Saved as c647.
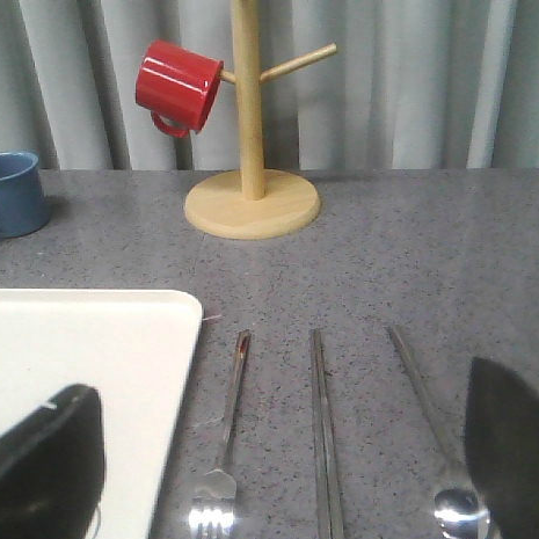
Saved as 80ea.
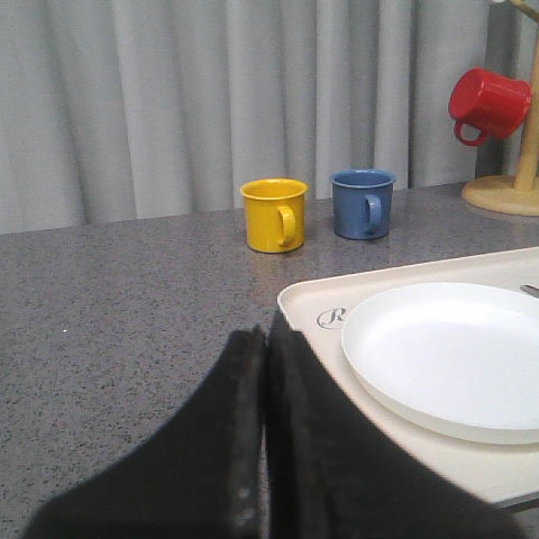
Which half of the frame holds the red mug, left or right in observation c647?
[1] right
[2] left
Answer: 2
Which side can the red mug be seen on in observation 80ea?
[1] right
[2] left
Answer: 1
